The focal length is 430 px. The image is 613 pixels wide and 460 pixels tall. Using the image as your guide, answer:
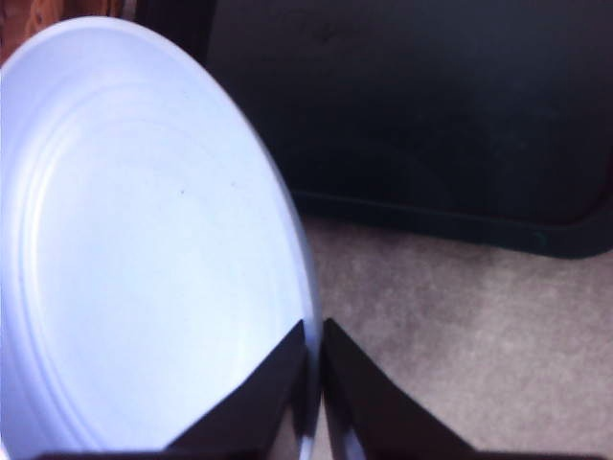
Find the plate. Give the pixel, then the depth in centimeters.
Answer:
(143, 250), 17.7 centimeters

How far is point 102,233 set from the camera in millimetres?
188

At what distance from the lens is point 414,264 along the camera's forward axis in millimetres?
184

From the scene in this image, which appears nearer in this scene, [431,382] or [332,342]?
[332,342]

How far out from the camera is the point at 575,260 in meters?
0.155

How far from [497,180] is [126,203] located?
149mm

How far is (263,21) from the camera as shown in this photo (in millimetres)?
226

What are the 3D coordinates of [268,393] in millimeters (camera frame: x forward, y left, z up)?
(81, 8, -31)

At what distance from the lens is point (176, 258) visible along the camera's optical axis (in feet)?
0.554

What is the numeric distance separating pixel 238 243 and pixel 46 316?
4.85 inches

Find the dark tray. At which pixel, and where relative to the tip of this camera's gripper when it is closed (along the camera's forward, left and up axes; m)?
(430,114), offset (0.058, -0.048, 0.077)

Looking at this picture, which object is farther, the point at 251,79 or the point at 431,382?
the point at 251,79

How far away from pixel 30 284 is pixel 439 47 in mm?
219

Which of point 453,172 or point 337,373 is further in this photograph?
point 453,172

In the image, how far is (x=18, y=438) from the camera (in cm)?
19.4

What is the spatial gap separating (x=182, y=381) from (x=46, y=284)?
0.092 meters

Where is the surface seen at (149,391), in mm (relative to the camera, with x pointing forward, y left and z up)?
(181, 69, -68)

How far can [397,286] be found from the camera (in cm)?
18.8

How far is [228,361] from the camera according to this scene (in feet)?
0.520
